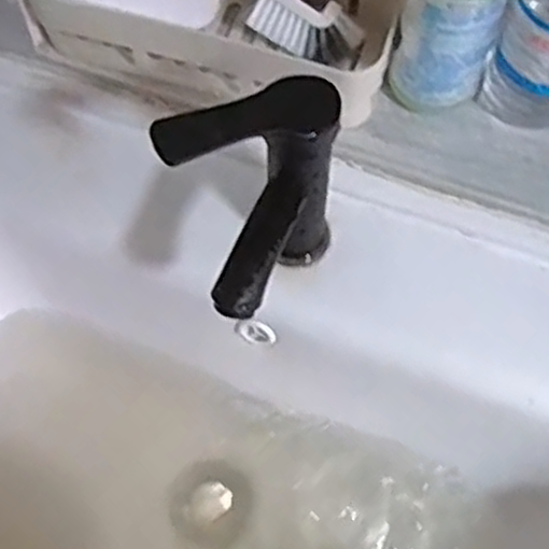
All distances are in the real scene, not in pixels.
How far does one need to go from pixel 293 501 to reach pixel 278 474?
0.022 meters

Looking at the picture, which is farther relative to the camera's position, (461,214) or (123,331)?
(123,331)

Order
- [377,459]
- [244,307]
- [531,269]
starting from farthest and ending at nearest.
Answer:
[377,459], [531,269], [244,307]

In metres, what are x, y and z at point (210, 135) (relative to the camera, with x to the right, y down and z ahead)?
(-0.033, -0.072, 0.405)

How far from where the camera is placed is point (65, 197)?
0.607 metres

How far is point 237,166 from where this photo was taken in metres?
0.593

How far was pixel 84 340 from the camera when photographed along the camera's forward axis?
0.634 m

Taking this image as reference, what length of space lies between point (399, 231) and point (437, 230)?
2.6 cm

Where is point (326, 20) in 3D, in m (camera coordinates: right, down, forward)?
(0.037, -0.182, 0.562)

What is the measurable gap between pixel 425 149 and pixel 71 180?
10.47 inches

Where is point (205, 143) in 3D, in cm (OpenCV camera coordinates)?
(-3.5, -6.7, 40.4)

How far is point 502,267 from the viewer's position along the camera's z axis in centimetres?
54.3

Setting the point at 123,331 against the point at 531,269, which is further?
the point at 123,331

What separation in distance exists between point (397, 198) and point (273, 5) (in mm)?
165

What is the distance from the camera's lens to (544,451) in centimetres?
54.3

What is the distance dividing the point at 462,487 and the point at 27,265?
1.183 ft

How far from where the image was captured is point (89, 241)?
61.8 cm

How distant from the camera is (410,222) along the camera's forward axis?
551mm

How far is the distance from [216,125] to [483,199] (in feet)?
0.738

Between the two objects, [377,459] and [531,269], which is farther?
[377,459]

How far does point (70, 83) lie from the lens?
60.9cm

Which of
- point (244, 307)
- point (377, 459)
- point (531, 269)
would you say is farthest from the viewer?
point (377, 459)

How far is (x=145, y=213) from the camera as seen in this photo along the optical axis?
1.965 feet
